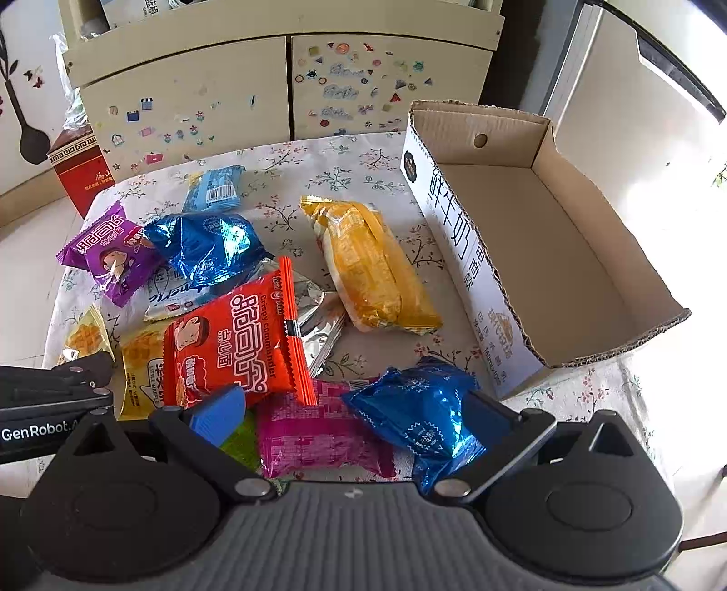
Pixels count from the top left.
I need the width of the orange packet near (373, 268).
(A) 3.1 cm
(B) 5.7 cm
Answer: B
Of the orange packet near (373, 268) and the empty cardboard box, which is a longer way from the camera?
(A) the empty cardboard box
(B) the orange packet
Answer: A
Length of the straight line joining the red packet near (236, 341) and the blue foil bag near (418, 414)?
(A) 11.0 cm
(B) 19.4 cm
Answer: A
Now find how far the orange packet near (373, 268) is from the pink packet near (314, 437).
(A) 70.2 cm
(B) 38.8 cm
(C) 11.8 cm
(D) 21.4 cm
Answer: C
